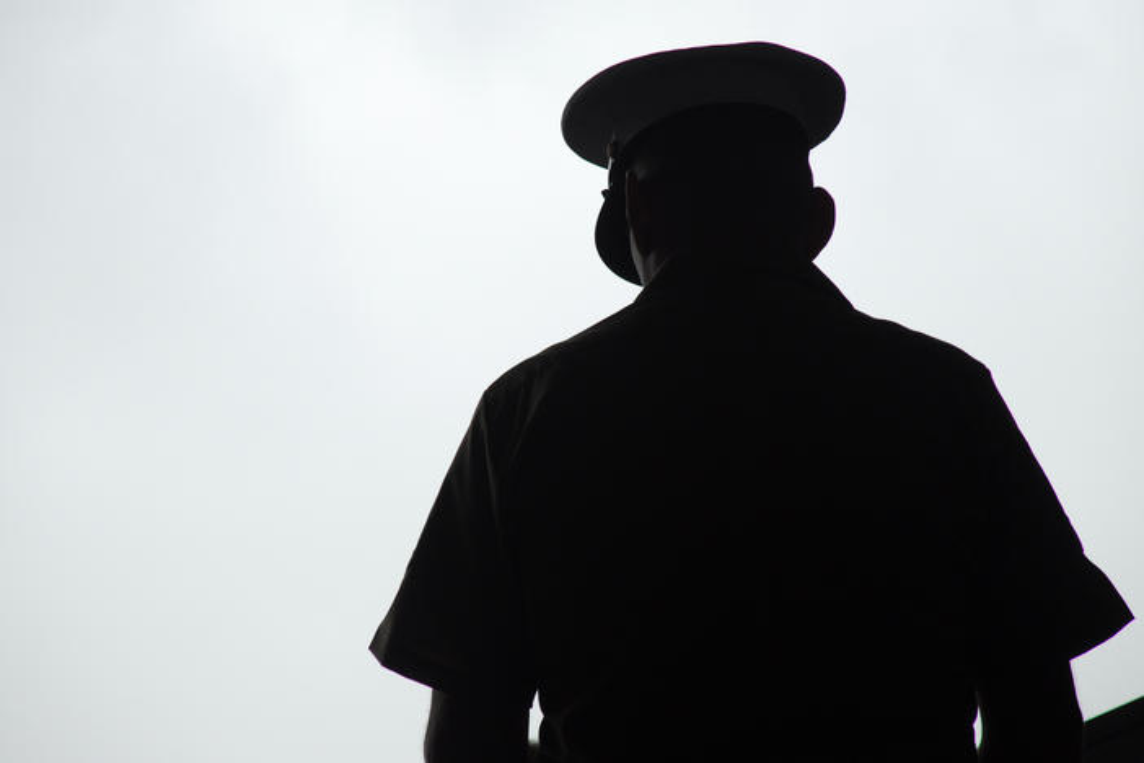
What's the span of the short sleeve at x=462, y=590 along its longest direction?
=> 0.27 metres
Estimate the distance from the camera to the sleeve hem at x=442, y=675.
=> 1.30 metres
What's the distance between the shirt collar at x=734, y=279 and the sleeve hem at x=442, y=675?
=> 0.47 metres
